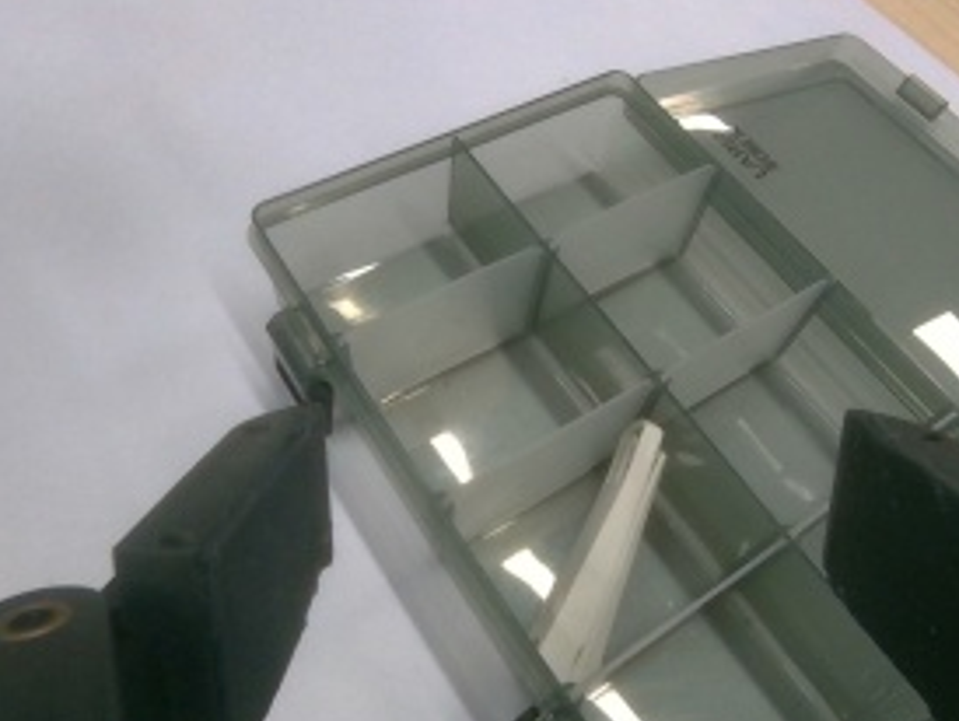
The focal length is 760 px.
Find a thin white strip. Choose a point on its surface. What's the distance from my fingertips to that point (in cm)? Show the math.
Where the fingertips would meet: pixel (569, 446), depth ~ 11.2 cm
Thin white strip: pixel (621, 502), depth ~ 18.7 cm
Ahead = object depth - fingertip depth = 18.7 - 11.2 = 7.5 cm
Right of the fingertips ~ 1.9 cm
Down from the fingertips ~ 1.8 cm
Straight-line distance = sqrt(ahead**2 + right**2 + down**2) = sqrt(7.5**2 + 1.9**2 + 1.8**2) = 7.9 cm
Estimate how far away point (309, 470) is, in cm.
9.2
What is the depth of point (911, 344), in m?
0.256
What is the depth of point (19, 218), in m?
0.239
